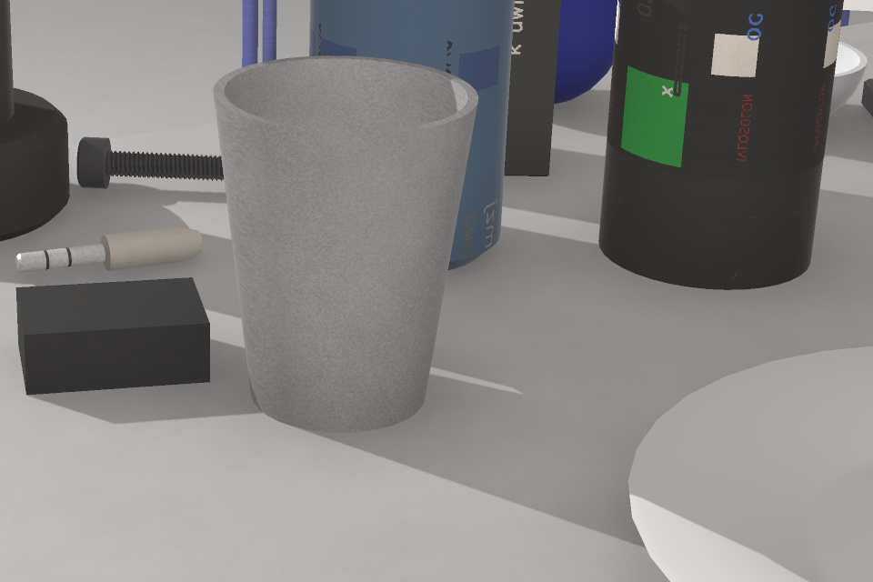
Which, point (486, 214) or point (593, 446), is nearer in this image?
point (593, 446)

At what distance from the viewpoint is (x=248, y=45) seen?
248.9 cm

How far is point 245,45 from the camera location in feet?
8.169

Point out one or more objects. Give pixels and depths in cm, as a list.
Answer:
- bolt [121, 165]: 73.4 cm
- cup [342, 229]: 52.9 cm

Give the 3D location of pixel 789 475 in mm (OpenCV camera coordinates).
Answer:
(96, 50, 533)

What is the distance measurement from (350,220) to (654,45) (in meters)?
0.169

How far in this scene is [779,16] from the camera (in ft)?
2.093

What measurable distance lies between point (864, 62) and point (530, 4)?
0.173m

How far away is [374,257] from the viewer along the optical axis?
0.535 m

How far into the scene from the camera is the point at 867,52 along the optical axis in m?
0.967

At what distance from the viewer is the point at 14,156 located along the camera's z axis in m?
0.674

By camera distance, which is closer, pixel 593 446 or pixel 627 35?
pixel 593 446

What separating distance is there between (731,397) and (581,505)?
0.062 meters

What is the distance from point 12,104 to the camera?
702mm

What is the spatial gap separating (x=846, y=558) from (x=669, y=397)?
10.5 centimetres

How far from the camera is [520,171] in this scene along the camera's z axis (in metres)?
0.772

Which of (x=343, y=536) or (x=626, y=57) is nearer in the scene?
(x=343, y=536)

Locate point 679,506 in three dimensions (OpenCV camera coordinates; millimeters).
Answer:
(62, 55, 502)
